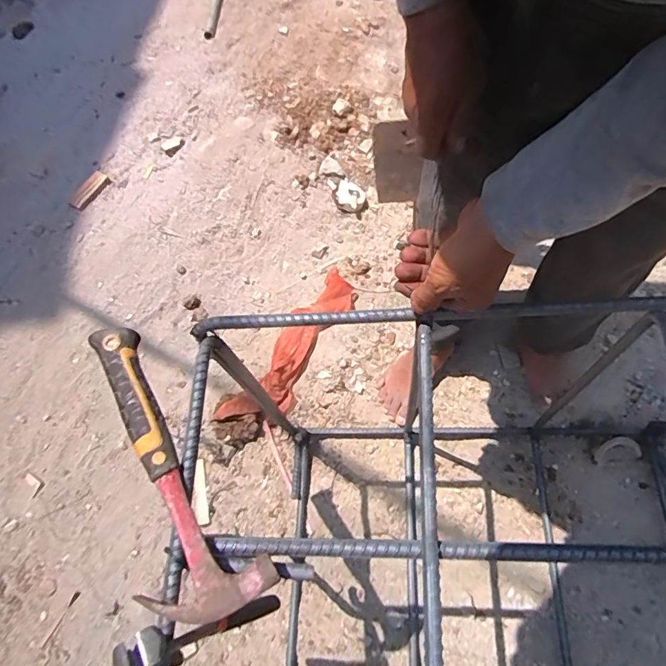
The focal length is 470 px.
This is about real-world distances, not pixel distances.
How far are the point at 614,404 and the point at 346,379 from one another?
1.643ft

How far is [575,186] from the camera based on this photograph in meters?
0.303

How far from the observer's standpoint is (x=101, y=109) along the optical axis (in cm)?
134.2

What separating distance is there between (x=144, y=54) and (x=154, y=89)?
0.183 meters

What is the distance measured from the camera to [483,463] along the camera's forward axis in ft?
2.806

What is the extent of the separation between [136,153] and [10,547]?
0.948 meters

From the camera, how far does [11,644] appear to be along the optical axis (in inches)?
30.79

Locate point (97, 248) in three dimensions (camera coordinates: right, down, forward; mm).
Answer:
(-556, -200, 1112)

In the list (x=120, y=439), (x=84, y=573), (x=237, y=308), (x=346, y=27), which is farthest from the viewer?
(x=346, y=27)

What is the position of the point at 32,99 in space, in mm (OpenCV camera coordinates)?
(-869, -677, 1359)

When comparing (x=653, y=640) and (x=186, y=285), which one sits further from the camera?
(x=186, y=285)

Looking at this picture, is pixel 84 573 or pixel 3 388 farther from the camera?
pixel 3 388

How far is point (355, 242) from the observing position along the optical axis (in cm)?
108.6

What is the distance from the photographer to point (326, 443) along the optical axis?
0.888 metres

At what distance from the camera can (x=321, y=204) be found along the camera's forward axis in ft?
3.715

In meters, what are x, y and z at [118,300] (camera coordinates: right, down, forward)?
(-0.476, -0.072, 1.045)

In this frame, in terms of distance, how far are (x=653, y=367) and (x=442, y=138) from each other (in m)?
0.724

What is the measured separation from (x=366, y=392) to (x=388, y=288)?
0.243 meters

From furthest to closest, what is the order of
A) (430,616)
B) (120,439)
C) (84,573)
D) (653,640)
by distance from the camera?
(120,439) > (84,573) > (653,640) > (430,616)

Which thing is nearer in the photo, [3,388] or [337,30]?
[3,388]

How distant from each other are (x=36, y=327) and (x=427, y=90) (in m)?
0.978

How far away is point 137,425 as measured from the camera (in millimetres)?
417

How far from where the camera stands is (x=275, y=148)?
3.967 feet
